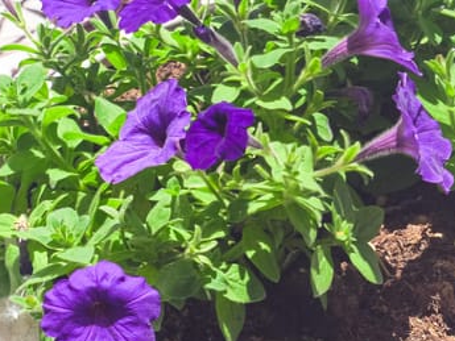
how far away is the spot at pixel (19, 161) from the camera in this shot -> 38.5 inches
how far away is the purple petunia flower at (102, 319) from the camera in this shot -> 34.3 inches
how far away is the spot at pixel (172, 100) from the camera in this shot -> 34.7 inches
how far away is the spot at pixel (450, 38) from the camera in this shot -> 39.7 inches
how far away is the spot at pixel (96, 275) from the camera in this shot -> 33.9 inches
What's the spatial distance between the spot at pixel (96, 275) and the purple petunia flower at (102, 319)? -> 1.0 inches
